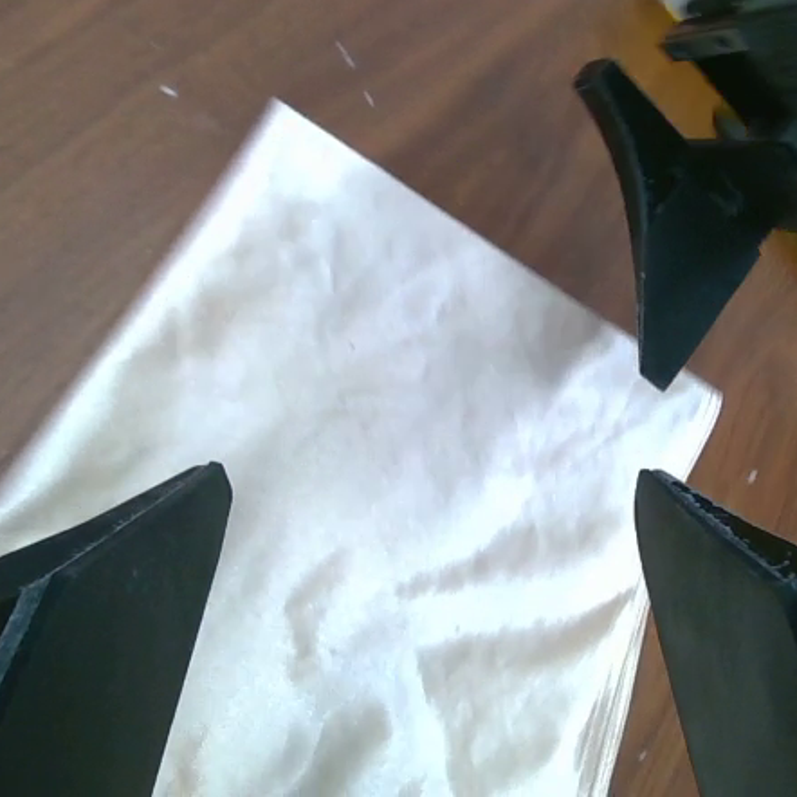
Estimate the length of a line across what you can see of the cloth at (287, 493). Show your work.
True size: about 24.9 cm
Edge pixels: (92, 363), (623, 717)
Apparent size = sqrt((623 - 92)^2 + (717 - 363)^2) = 638 px
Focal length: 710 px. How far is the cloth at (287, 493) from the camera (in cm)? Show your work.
Distance = focal length * true size / apparent size = 710 * 24.9 / 638 = 27.7 cm
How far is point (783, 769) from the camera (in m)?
0.082
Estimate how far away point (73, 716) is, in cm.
9.0
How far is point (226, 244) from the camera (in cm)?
26.6
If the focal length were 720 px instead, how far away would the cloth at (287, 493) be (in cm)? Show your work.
Distance = focal length * true size / apparent size = 720 * 24.9 / 638 = 28.1 cm
